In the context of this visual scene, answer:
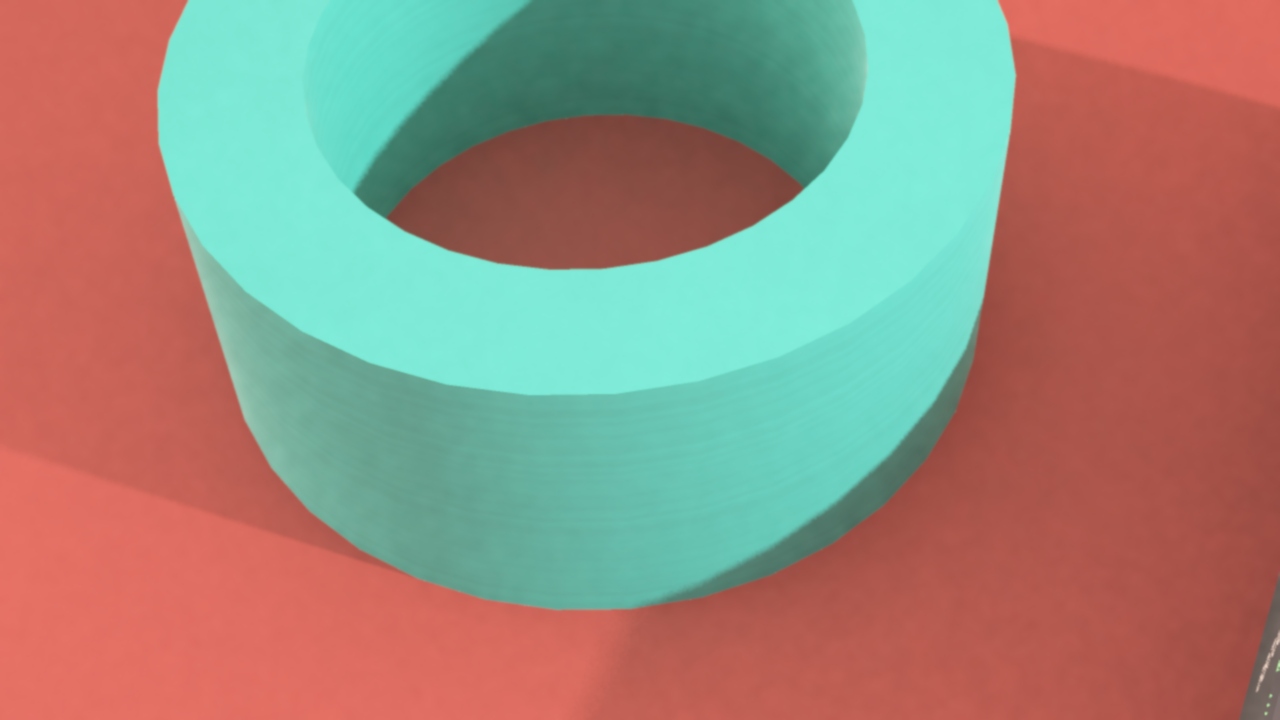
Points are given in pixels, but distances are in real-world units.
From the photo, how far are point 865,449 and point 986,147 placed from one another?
0.139ft

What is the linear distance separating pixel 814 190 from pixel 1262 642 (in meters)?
0.083

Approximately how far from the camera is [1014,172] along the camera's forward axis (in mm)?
316

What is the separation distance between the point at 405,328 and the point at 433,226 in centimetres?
7.7

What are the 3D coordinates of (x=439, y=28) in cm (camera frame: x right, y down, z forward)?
(-3.1, -5.1, 30.1)

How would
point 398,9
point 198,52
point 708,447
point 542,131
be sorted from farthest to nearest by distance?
point 542,131 > point 398,9 > point 198,52 > point 708,447

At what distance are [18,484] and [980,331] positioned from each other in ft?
0.468

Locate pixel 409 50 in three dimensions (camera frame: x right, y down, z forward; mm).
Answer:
(-35, -47, 299)

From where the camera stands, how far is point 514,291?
0.240m

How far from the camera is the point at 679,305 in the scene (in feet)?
0.781

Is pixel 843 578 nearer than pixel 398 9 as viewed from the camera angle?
Yes

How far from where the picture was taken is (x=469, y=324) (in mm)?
237

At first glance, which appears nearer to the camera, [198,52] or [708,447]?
[708,447]

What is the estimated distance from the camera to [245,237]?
0.247m

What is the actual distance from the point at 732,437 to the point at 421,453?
39 millimetres

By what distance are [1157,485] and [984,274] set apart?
0.127ft

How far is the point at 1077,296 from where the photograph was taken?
299mm

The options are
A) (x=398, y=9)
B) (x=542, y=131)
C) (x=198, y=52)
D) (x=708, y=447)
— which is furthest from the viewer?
(x=542, y=131)

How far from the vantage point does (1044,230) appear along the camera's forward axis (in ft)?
1.010

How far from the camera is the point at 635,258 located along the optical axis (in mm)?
307

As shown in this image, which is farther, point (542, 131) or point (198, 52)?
point (542, 131)

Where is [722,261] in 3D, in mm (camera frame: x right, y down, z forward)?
(10, -12, 242)

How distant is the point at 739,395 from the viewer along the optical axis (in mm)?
236
